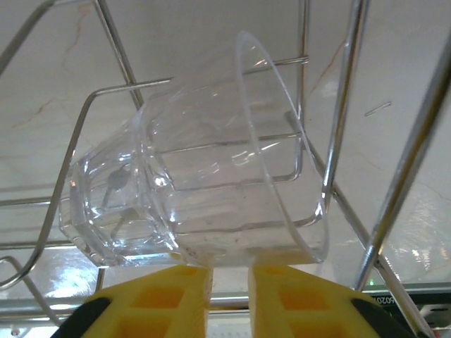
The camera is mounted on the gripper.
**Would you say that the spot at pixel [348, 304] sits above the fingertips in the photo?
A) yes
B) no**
B

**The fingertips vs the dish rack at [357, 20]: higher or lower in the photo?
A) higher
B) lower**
B

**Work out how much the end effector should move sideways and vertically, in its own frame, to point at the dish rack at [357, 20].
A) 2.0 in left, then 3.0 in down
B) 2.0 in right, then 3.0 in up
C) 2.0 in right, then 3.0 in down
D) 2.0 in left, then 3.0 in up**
B

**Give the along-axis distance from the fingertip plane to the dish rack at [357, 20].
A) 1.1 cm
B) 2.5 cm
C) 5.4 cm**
C

